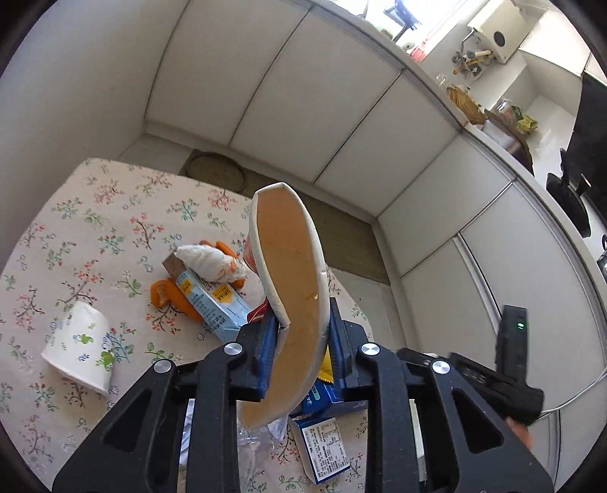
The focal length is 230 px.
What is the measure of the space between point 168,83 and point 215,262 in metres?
0.819

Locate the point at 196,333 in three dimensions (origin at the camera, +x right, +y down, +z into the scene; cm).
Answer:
(-12.7, 10.1, 24.3)

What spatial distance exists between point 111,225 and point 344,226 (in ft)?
3.208

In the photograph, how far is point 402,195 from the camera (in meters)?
1.061

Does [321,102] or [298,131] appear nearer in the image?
[321,102]

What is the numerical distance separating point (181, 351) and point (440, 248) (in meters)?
0.886

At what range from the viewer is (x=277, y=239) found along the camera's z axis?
4.71 inches

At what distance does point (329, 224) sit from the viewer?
104.1 centimetres

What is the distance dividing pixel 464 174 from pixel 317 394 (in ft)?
3.111

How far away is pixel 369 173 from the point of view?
0.981 metres

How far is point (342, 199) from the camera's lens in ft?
3.593

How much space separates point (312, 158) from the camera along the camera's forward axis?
0.916 meters

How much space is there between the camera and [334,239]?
0.998 metres

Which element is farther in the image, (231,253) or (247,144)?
(247,144)

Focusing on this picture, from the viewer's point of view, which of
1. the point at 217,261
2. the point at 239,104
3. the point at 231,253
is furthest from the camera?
the point at 239,104

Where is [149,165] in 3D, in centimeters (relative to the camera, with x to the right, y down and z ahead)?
(-56.6, -30.5, 68.7)

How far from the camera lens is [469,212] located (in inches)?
27.91
